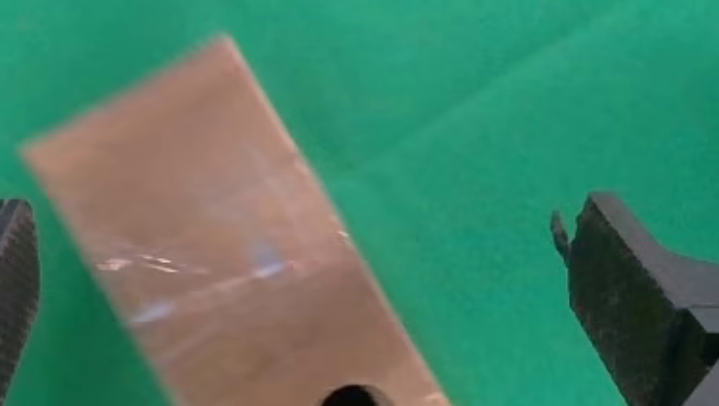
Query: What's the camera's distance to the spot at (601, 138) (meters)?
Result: 0.453
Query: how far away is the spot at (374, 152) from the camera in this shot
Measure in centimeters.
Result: 41.8
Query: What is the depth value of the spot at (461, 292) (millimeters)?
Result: 433
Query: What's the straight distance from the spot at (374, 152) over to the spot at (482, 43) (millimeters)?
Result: 80
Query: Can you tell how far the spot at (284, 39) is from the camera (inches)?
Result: 15.9
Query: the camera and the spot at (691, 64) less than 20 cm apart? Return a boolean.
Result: false
